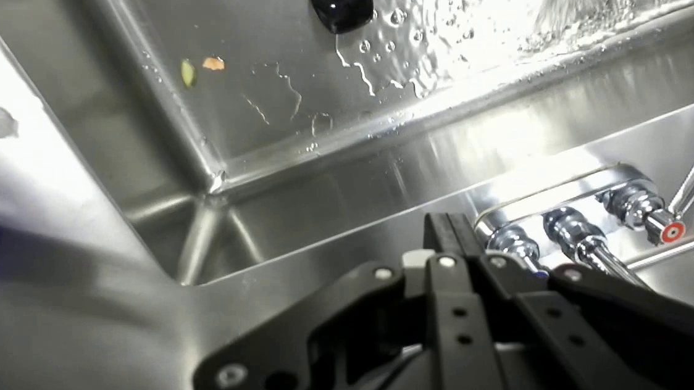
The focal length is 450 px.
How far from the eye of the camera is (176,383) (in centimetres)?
40.3

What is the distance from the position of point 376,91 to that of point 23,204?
12.52 inches

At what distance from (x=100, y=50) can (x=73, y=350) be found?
0.821ft

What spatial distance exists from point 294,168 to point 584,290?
395mm

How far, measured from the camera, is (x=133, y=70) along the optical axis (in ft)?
1.40

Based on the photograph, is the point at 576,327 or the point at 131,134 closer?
the point at 576,327

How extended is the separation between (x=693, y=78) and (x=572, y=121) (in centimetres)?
12.2

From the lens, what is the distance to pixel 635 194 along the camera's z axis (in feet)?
1.11

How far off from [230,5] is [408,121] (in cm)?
20.7

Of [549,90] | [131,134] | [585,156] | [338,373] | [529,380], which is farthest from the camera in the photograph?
[549,90]

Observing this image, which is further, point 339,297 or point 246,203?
point 246,203

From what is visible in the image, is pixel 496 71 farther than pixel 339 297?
Yes

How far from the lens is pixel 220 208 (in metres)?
0.45

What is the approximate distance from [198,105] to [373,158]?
0.599 feet

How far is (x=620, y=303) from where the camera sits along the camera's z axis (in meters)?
0.11

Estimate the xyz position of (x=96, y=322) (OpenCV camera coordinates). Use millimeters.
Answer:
(-200, 102, 370)

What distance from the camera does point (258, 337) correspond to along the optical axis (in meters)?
0.10

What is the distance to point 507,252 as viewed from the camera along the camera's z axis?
36.0 cm

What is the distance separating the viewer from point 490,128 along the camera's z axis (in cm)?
42.6

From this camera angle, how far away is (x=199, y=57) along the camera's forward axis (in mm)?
440

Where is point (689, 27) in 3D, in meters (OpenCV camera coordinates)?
(0.365, -0.179, 0.471)

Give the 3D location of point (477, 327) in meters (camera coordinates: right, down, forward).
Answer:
(0.027, 0.027, 0.092)

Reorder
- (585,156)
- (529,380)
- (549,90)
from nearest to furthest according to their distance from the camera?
(529,380) < (585,156) < (549,90)
